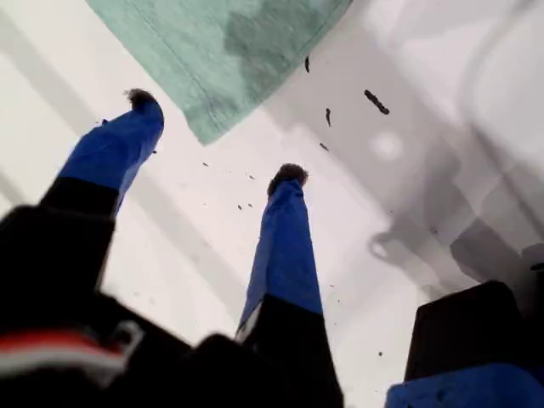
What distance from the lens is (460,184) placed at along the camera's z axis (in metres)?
0.202

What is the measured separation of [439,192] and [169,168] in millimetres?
174

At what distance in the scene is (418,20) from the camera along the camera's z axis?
174mm

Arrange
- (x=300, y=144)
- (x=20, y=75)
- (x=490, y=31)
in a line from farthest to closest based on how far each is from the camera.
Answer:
(x=20, y=75) → (x=300, y=144) → (x=490, y=31)

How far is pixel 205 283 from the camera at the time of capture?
0.338 m

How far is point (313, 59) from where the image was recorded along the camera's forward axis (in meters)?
0.202

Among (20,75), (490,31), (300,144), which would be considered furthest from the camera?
(20,75)

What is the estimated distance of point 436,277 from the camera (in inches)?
9.29

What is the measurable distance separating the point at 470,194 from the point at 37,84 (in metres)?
0.296

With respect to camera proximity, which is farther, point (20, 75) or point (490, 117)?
point (20, 75)

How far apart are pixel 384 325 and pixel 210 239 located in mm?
135

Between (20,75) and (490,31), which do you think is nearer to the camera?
(490,31)

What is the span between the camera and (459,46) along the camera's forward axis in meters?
0.172

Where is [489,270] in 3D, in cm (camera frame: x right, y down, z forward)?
(11.4, 3.5, 21.9)

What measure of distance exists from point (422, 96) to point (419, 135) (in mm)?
19

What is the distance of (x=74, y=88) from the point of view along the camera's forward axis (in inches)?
11.43

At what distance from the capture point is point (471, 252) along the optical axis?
0.716 ft

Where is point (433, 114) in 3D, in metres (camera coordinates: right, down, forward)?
(0.075, -0.041, 0.191)

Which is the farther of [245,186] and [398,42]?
[245,186]

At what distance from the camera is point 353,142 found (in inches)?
8.49

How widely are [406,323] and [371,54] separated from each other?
0.166 meters

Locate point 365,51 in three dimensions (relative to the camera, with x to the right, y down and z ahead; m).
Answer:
(0.044, -0.069, 0.190)

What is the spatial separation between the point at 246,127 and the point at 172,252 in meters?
0.143
